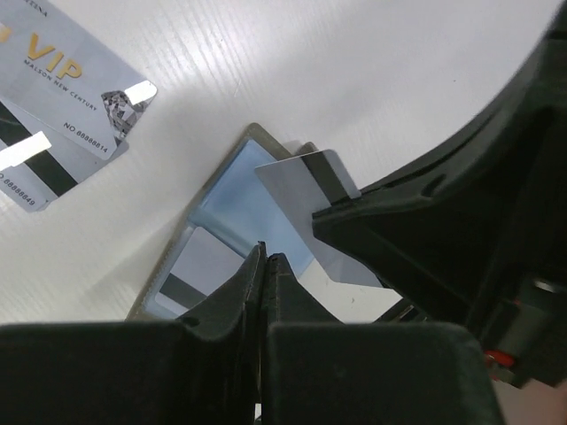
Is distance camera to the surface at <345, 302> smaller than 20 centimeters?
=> nope
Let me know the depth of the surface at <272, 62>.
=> approx. 23.7 centimeters
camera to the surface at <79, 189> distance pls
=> approx. 20.1 centimeters
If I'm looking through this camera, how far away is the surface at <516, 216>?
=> approx. 8.1 centimeters
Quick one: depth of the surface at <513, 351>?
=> approx. 9.9 centimeters
